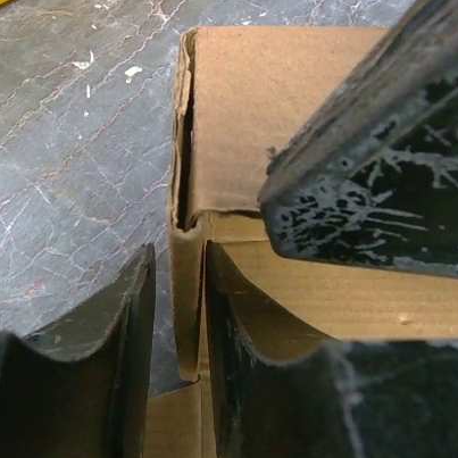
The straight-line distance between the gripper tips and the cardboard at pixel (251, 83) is 8 centimetres.
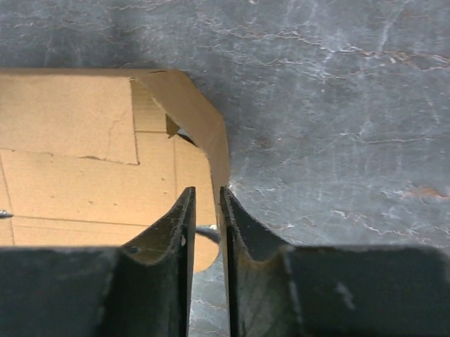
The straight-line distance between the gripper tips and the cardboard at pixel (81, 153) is 8 centimetres.
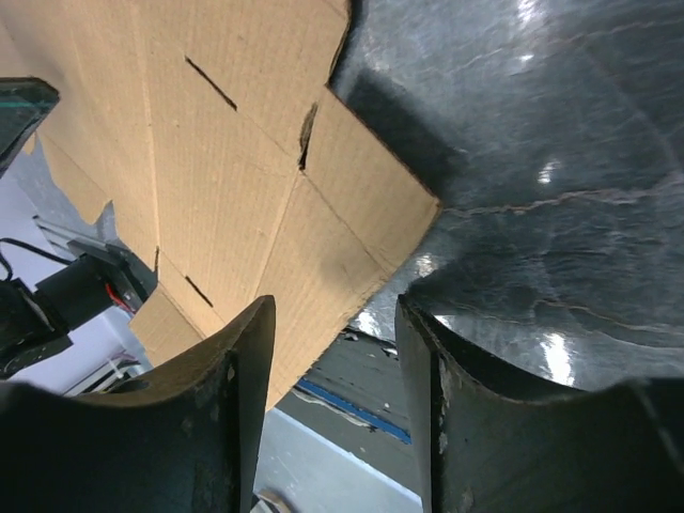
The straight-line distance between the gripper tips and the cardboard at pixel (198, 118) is 9 centimetres.
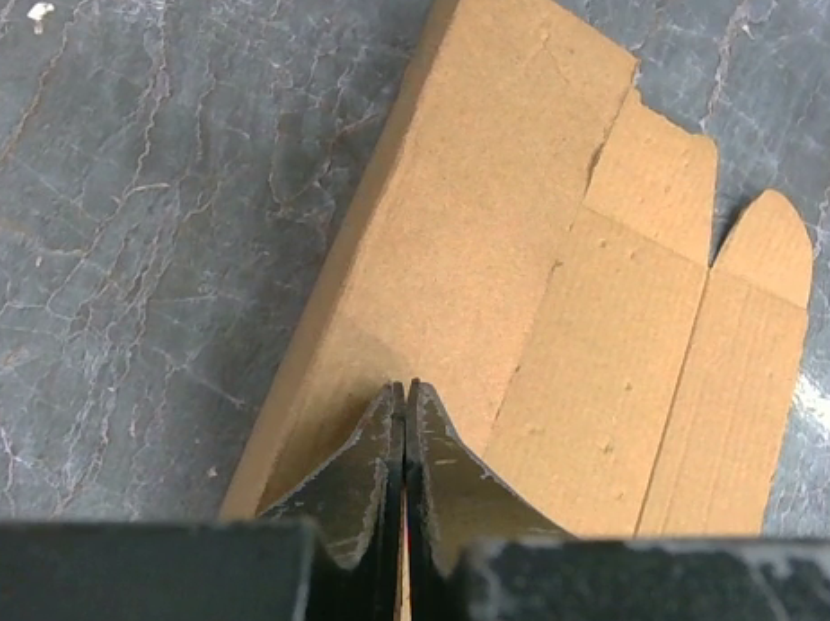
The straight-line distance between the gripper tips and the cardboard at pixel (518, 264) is 4 centimetres.
